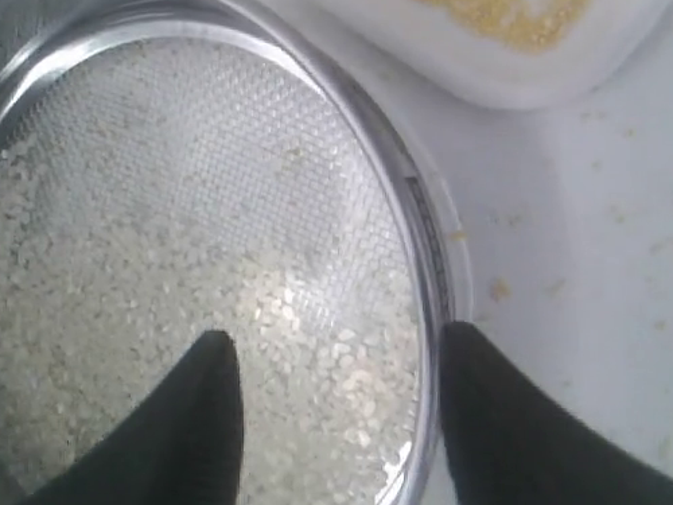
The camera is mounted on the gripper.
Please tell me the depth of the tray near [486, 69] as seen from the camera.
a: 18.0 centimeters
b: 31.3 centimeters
a: 18.0 centimeters
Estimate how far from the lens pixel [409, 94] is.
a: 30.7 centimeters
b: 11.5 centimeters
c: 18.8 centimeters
c: 18.8 centimeters
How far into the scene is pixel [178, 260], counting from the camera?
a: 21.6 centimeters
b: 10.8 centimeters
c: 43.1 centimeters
a: 21.6 centimeters
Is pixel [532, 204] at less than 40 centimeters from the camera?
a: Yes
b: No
a: Yes
